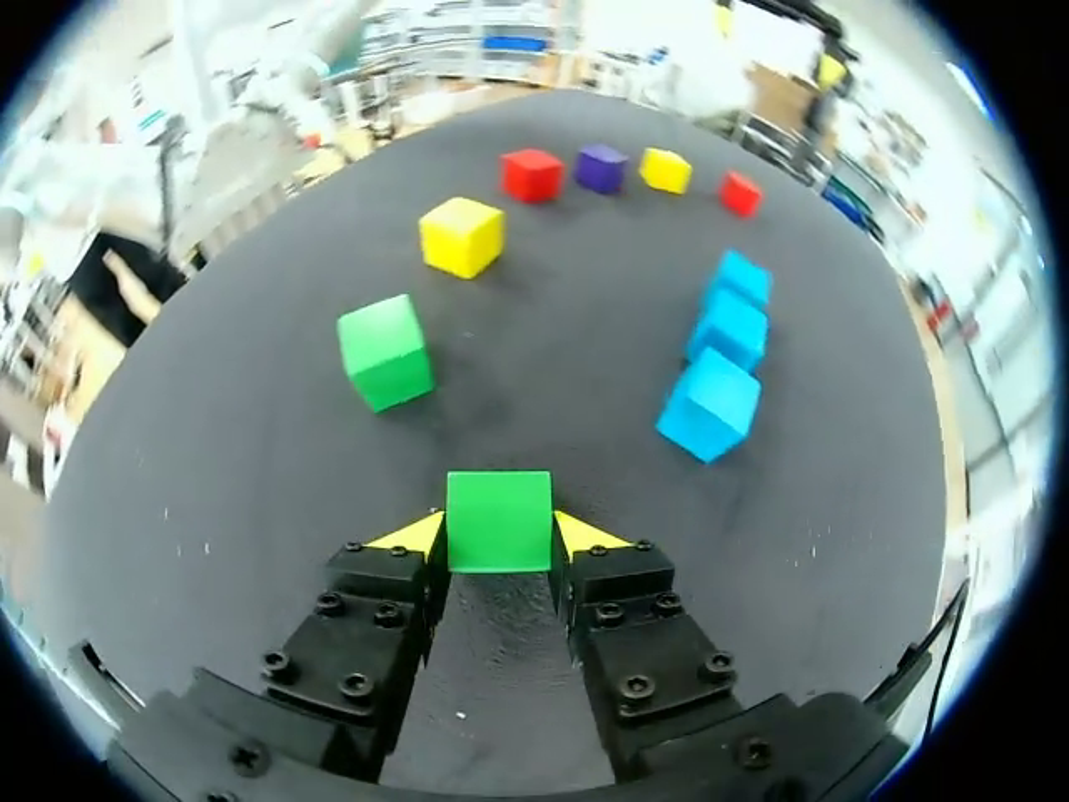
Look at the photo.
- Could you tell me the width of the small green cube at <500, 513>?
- 3.0 centimeters
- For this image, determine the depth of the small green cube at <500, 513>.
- 9.6 centimeters
